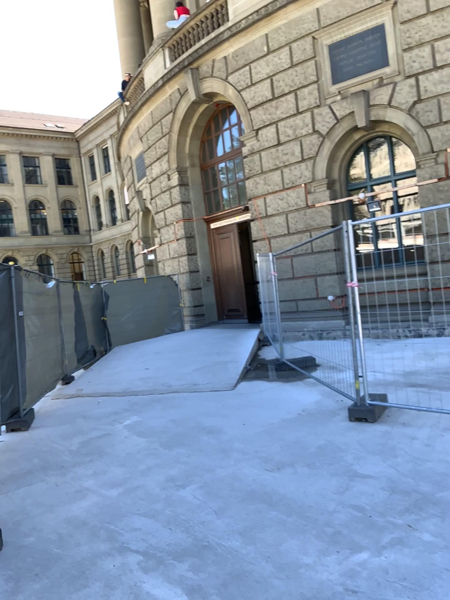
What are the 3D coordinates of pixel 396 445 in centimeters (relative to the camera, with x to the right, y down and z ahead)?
(138, 119, 407)

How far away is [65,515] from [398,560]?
6.97 ft

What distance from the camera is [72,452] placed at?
4.70 m

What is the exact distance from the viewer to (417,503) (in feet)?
10.00

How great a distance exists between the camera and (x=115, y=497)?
3600mm

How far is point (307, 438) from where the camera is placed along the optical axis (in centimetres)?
447

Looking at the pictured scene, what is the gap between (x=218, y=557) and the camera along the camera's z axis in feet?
8.69

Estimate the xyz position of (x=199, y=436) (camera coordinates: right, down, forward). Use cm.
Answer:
(-26, 133, 485)

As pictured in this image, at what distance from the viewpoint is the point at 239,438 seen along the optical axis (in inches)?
183

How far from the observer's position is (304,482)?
3.52 m

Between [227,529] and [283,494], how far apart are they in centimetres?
56

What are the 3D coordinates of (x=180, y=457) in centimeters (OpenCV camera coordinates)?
(-39, 137, 432)

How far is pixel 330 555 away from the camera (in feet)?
8.42

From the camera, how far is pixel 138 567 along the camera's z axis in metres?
2.64
